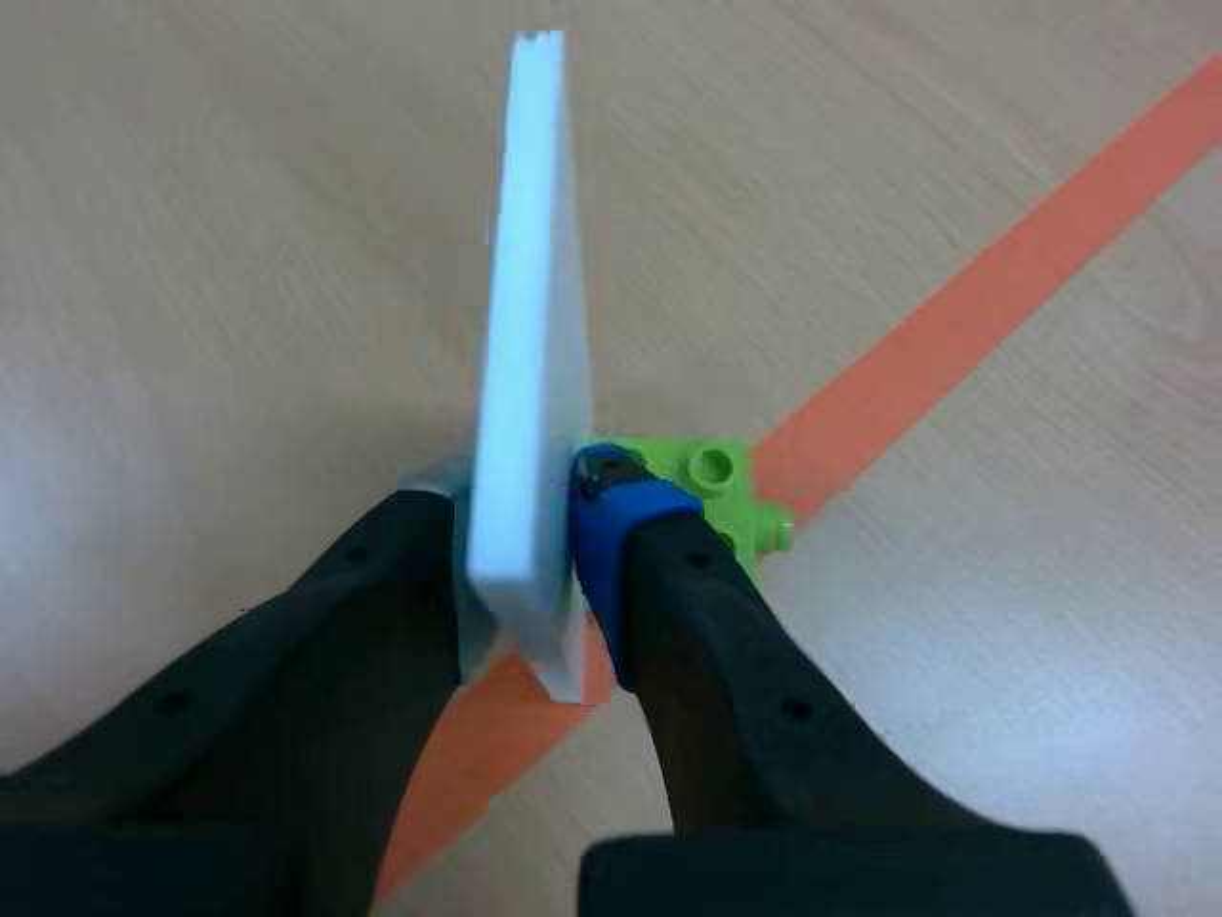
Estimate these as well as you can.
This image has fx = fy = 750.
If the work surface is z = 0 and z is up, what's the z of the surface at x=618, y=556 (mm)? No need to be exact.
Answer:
It's 66 mm up.
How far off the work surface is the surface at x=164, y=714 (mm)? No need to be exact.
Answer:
It's 96 mm up.
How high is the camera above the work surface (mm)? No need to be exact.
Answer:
The camera is at 162 mm.
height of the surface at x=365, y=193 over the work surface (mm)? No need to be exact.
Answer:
Its height is 0 mm.
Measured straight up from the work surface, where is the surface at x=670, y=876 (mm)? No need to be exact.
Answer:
Its height is 110 mm.
